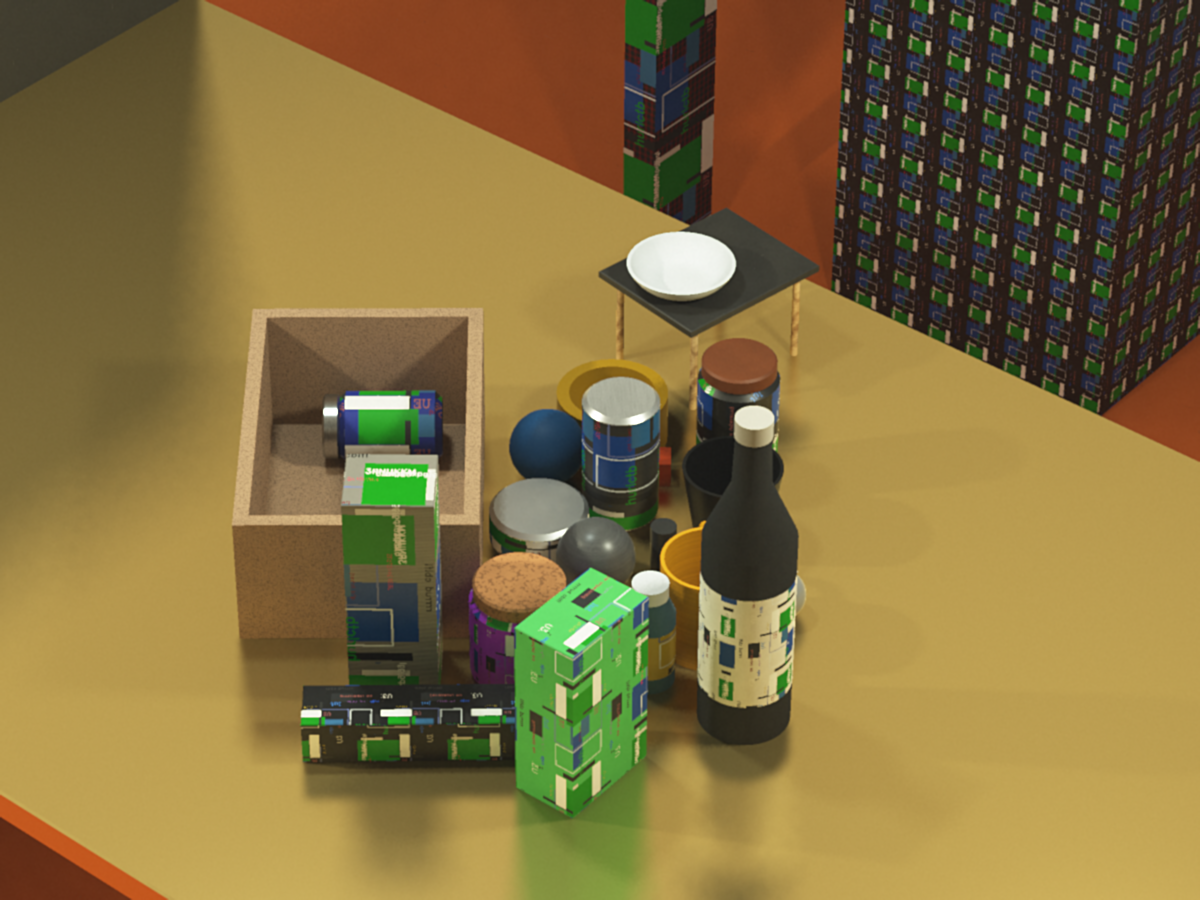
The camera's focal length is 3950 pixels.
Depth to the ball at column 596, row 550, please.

3.3 meters, roughly.

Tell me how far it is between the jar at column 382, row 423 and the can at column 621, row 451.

Somewhere around 0.2 meters.

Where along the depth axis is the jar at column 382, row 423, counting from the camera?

It's 3.4 meters away.

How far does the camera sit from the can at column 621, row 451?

Somewhere near 3.3 meters.

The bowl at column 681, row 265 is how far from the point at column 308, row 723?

roughly 0.6 meters

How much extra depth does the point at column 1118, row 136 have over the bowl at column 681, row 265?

Depth difference is 1.0 meters.

